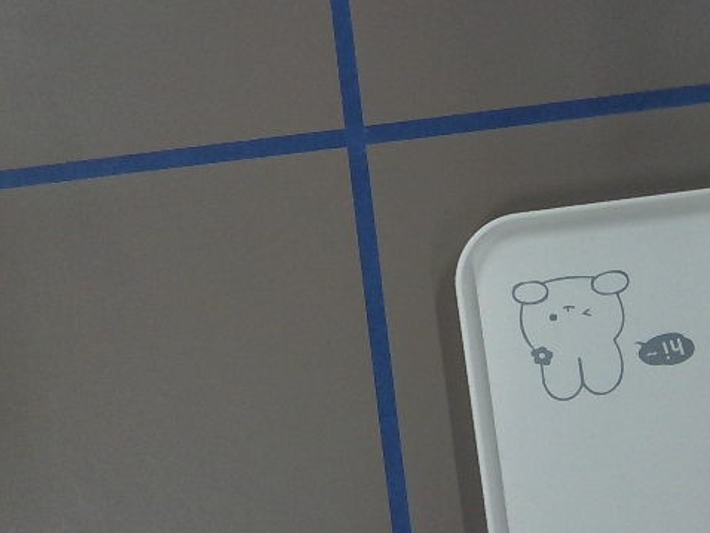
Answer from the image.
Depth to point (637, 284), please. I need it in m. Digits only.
0.350
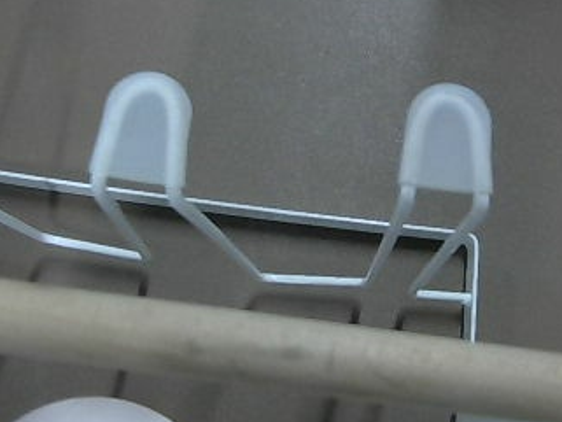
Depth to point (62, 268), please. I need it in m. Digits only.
0.332
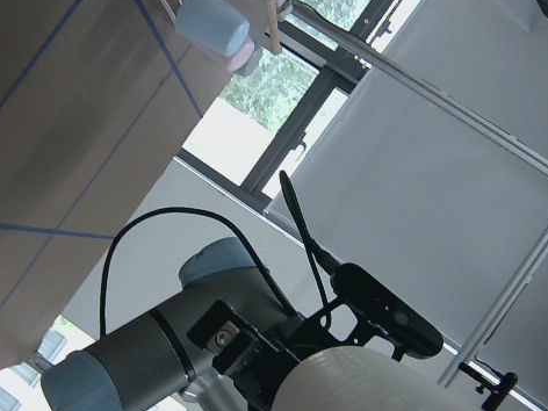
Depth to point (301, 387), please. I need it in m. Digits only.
0.188
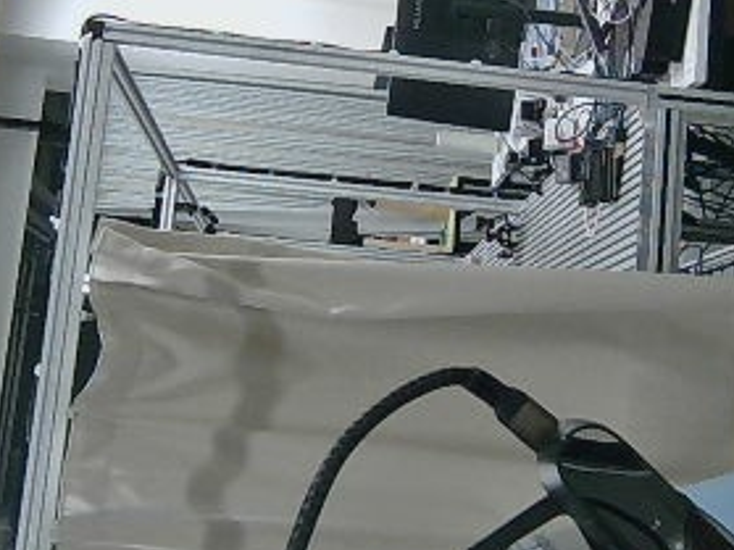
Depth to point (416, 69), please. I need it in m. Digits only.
2.029
